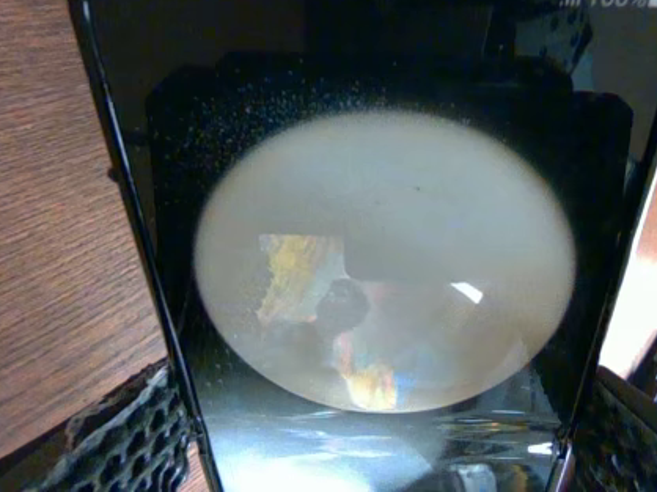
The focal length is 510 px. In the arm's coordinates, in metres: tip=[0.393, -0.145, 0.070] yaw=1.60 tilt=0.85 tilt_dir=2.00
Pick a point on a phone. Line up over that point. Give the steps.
Phone: pixel (384, 241)
Going straight down, the gripper lands at: (386, 390)
Gap right in the image ≈ -0.012 m
Gap up in the image ≈ 0.032 m
Image right, in the arm's axes = (cos(yaw), sin(yaw)) = (cos(1.60), sin(1.60)) = (-0.029, 1.000)
Image up, in the arm's axes = (-sin(yaw), cos(yaw)) = (-1.000, -0.029)
Move = gap right · image right + gap up · image up = -0.012 · (-0.029, 1.000) + 0.032 · (-1.000, -0.029) = (-0.032, -0.013) m
Goal = tip + move = (0.393, -0.145) + (-0.032, -0.013) = (0.361, -0.158) m
Length of the move = √((-0.032)² + (-0.013)²) = 0.035 m
Already lined up (within 0.02 m)? 0.035 ≥ 0.02, so no
